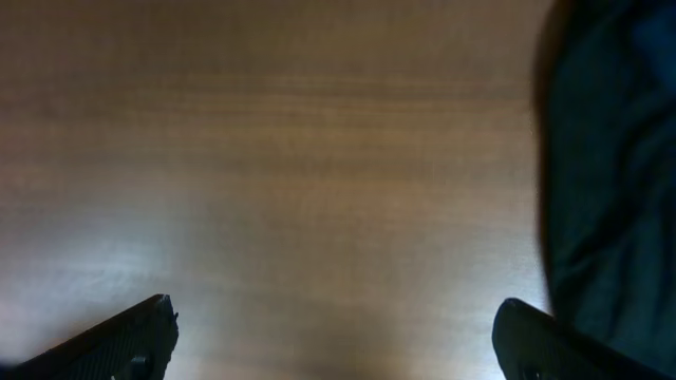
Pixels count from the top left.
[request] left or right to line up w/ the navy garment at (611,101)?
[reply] Right, that's it.
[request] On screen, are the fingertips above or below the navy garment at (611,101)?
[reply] The fingertips appear below the navy garment at (611,101) in the picture.
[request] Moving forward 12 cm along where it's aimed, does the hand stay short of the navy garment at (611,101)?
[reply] yes
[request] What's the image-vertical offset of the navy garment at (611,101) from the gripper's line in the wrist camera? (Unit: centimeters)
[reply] Moving 2.6 cm up aligns it.
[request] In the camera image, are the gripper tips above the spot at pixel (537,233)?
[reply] No.
